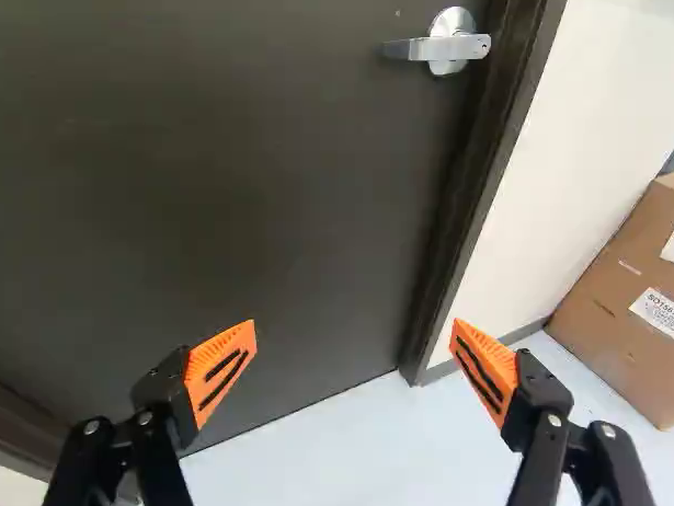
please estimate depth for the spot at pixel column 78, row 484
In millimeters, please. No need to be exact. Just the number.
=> 80
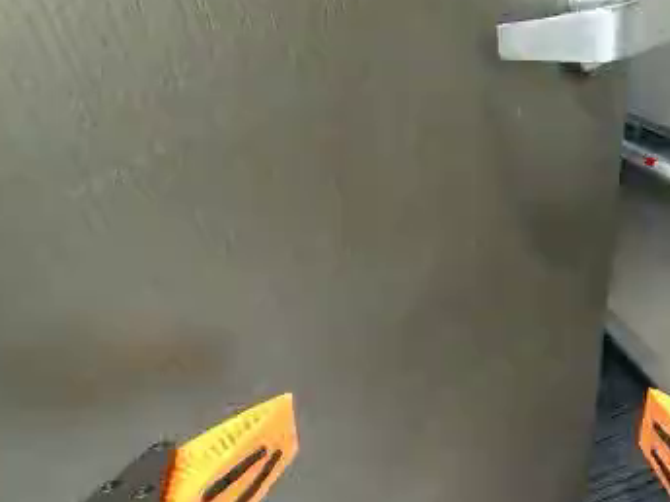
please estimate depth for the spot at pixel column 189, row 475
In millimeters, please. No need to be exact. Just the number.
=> 139
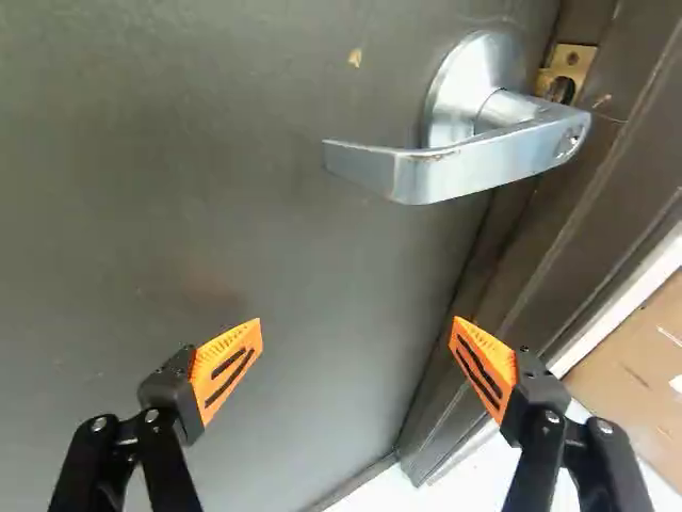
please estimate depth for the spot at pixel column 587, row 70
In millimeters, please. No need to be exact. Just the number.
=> 159
